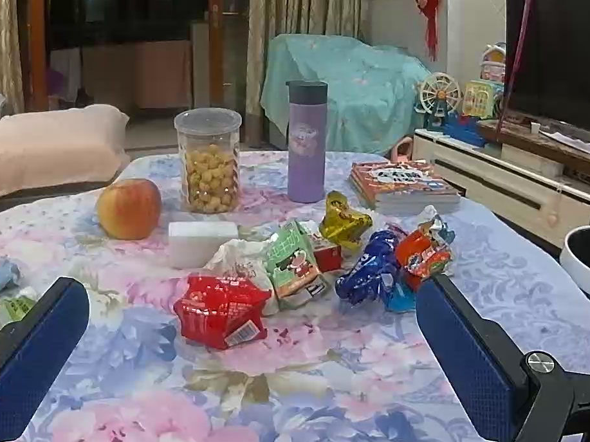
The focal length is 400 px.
In a horizontally flipped copy of this photo, which side would the apple be on compared with the red wrapper, right or left? right
Compared with the purple flask, does the red wrapper need the focus ring turned more toward infinity? no
If you listed the objects in the order a Hebrew reader scans a line, which comes first, the apple or the purple flask? the purple flask
Hooking the book and towing it rightward across the picture would take it which way, away from the centre or toward the centre? away from the centre
Ignoring the half of the frame that the white block seen at (202,242) is in, which half remains to look at, left or right? right
From the camera's viewpoint, should the red wrapper be moved left or right to close the sideways gap to the book? right
